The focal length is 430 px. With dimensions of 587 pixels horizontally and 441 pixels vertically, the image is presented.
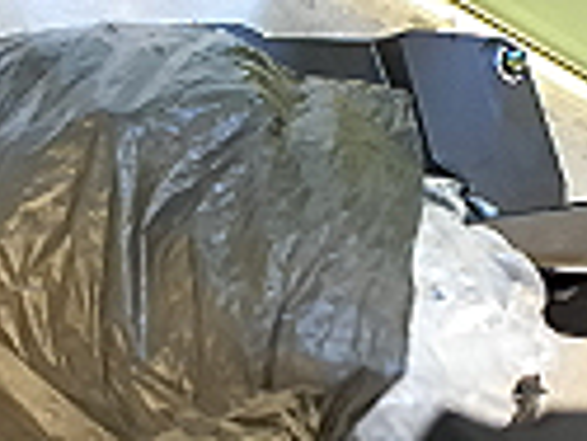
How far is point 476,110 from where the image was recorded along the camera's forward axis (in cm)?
58.8

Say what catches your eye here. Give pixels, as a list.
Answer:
- dark trash bag (162, 236)

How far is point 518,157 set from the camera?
1.963ft

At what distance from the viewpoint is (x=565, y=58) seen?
102.0cm

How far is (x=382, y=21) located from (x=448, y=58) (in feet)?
1.103

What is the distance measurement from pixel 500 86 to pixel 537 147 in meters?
0.107

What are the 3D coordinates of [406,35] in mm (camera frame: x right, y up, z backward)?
(155, 255, -579)

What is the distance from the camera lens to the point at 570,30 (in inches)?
37.67

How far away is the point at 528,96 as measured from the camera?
2.062ft

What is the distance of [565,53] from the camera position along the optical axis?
3.319ft

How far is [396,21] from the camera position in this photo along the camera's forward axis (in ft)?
2.904

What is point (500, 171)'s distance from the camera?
579 millimetres

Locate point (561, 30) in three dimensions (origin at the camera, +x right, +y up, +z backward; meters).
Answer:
(0.620, 0.441, -0.962)

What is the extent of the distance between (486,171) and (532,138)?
0.119m

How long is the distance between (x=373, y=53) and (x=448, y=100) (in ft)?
0.405
